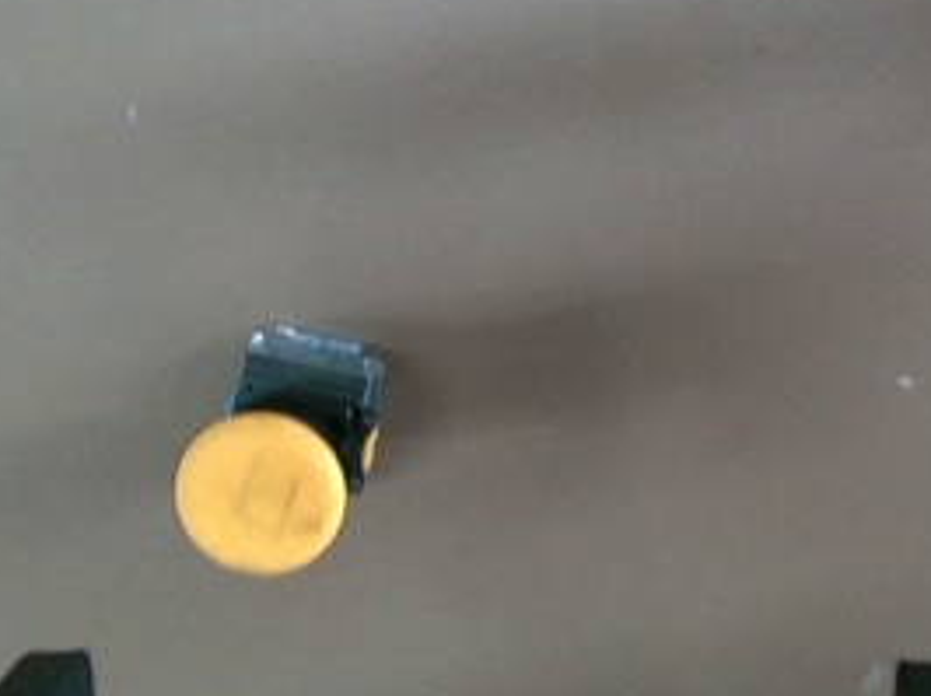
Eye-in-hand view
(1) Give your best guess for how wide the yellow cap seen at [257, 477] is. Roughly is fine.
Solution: 4 centimeters
